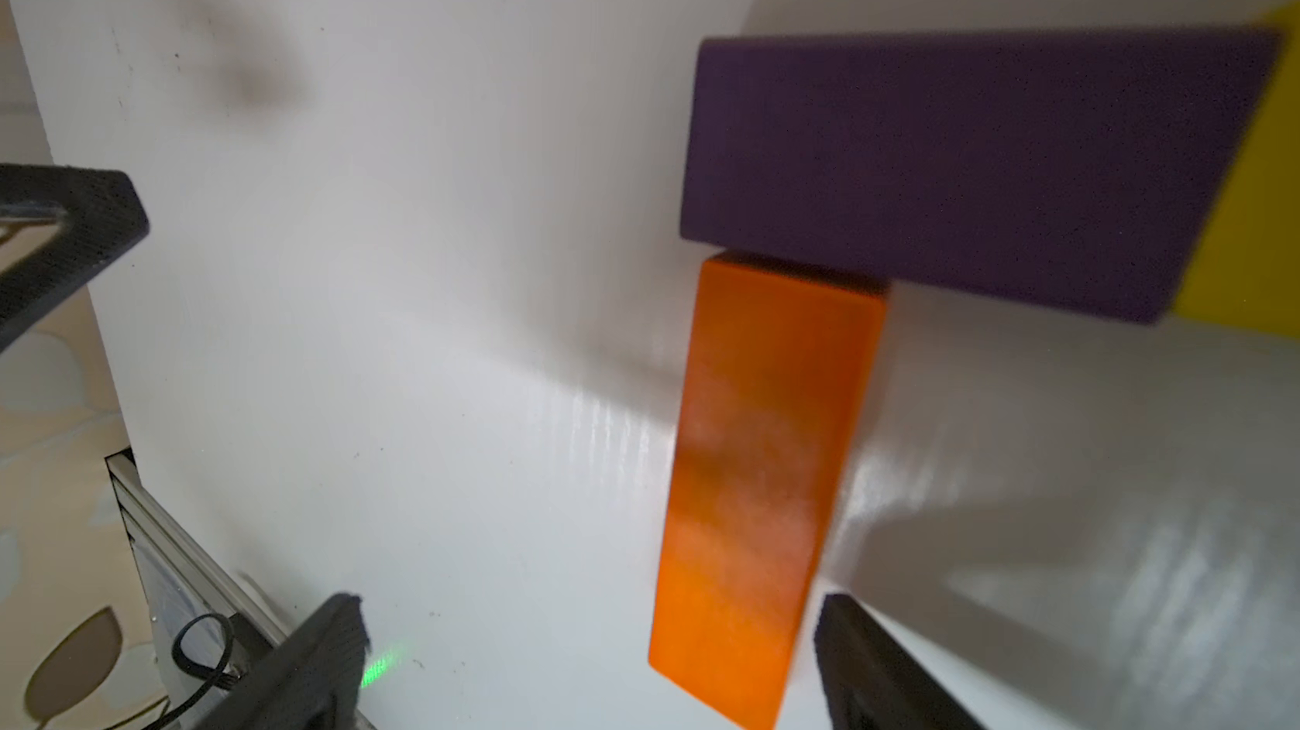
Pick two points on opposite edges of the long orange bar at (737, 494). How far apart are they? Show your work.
Actual span ≈ 2.6 cm
Opposite edges: (672, 480), (829, 514)
Span in the image = √((829 - 672)² + (514 - 480)²) = 161 px
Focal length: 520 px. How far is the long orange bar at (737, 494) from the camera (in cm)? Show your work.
Depth = focal length · actual span / span in the image = 520 · 2.6 / 161 = 8.4 cm
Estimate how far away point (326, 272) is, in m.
0.169
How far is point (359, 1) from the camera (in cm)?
13.1
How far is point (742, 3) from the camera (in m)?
0.085
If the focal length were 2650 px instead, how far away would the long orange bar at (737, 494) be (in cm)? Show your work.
Depth = focal length · actual span / span in the image = 2650 · 2.6 / 161 = 42.8 cm
